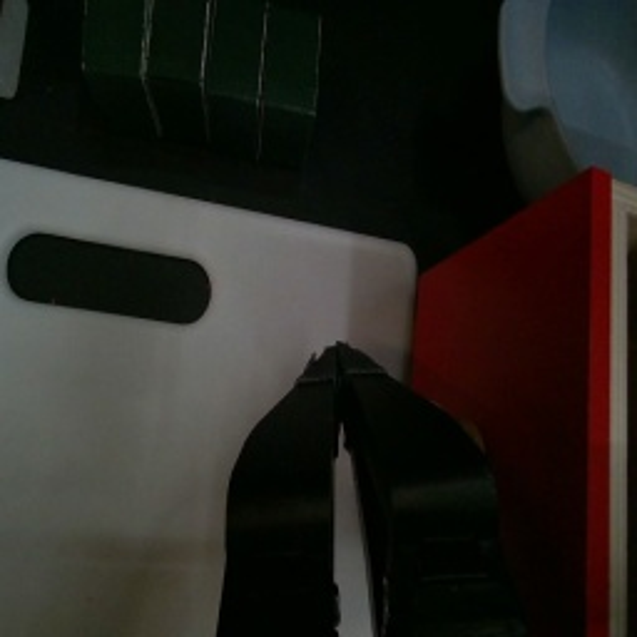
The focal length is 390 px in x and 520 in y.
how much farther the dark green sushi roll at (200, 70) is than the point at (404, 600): 9.3cm
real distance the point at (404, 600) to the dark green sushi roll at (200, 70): 16.3cm
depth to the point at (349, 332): 20.0cm
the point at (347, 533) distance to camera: 18.6cm
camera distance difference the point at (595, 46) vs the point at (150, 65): 7.5cm
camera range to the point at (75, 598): 16.2cm
